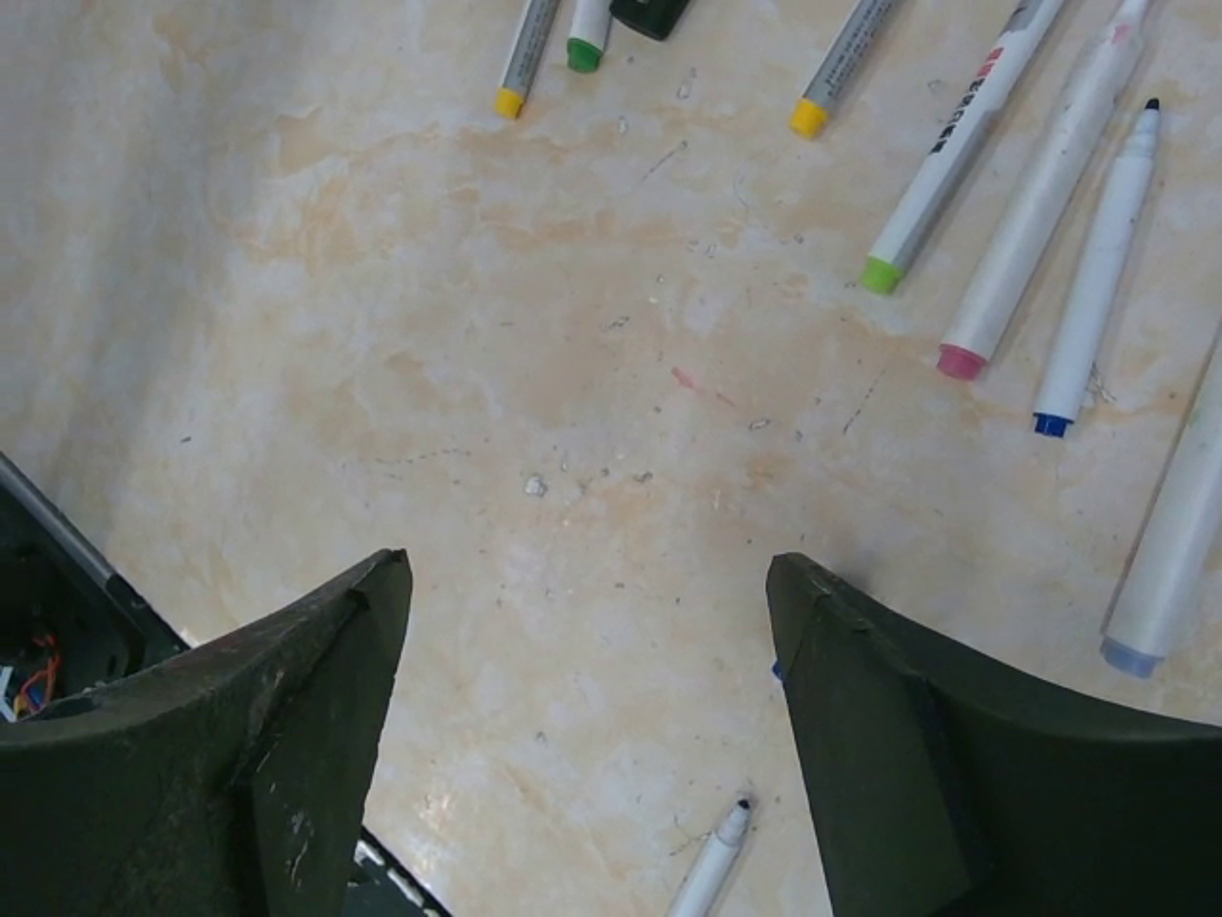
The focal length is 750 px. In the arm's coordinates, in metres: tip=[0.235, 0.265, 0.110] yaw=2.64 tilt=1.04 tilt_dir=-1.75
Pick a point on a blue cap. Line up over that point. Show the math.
Blue cap: at (1121, 658)
Where the gripper would land: (742, 553)
Offset right in the image: about 0.098 m
Offset up in the image: about -0.024 m
Image right, in the arm's axes = (cos(yaw), sin(yaw)) = (cos(2.64), sin(2.64)) = (-0.877, 0.481)
Image up, in the arm's axes = (-sin(yaw), cos(yaw)) = (-0.481, -0.877)
Move = offset right * image right + offset up * image up = 0.098 * (-0.877, 0.481) + (-0.024) * (-0.481, -0.877) = (-0.074, 0.068) m
New position = tip + move = (0.235, 0.265) + (-0.074, 0.068) = (0.161, 0.333) m
Length of the move = sqrt((-0.074)^2 + 0.068^2) = 0.100 m
Lined up before the move (within 0.02 m)? 0.100 >= 0.02, so no
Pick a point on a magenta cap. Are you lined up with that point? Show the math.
Magenta cap: at (961, 363)
Where the gripper would land: (742, 553)
Offset right in the image: about 0.065 m
Offset up in the image: about 0.052 m
Image right, in the arm's axes = (cos(yaw), sin(yaw)) = (cos(2.64), sin(2.64)) = (-0.877, 0.481)
Image up, in the arm's axes = (-sin(yaw), cos(yaw)) = (-0.481, -0.877)
Move = offset right * image right + offset up * image up = 0.065 * (-0.877, 0.481) + 0.052 * (-0.481, -0.877) = (-0.082, -0.014) m
New position = tip + move = (0.235, 0.265) + (-0.082, -0.014) = (0.153, 0.251) m
Length of the move = sqrt((-0.082)^2 + (-0.014)^2) = 0.083 m
Lined up (within 0.02 m)? 0.083 >= 0.02, so no
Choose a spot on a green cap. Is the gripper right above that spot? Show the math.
Green cap: at (881, 277)
Where the gripper would land: (742, 553)
Offset right in the image: about 0.045 m
Offset up in the image: about 0.078 m
Image right, in the arm's axes = (cos(yaw), sin(yaw)) = (cos(2.64), sin(2.64)) = (-0.877, 0.481)
Image up, in the arm's axes = (-sin(yaw), cos(yaw)) = (-0.481, -0.877)
Move = offset right * image right + offset up * image up = 0.045 * (-0.877, 0.481) + 0.078 * (-0.481, -0.877) = (-0.077, -0.047) m
New position = tip + move = (0.235, 0.265) + (-0.077, -0.047) = (0.158, 0.218) m
Length of the move = sqrt((-0.077)^2 + (-0.047)^2) = 0.090 m
Lined up (within 0.02 m)? 0.090 >= 0.02, so no
